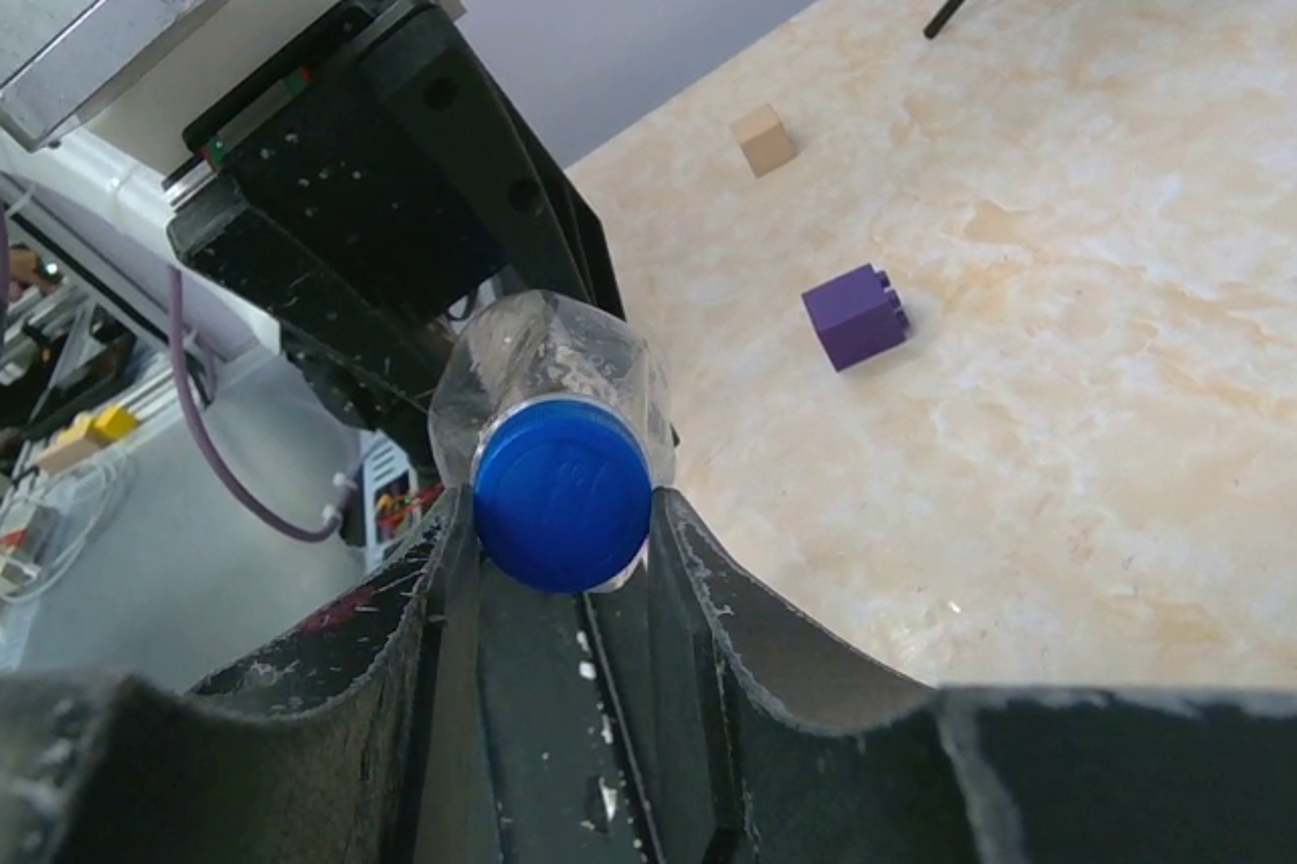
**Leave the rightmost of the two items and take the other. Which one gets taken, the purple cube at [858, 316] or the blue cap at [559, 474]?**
The blue cap.

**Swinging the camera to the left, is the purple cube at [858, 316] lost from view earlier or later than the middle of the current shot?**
Earlier.

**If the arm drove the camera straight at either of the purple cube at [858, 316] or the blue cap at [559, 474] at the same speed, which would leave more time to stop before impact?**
The purple cube.

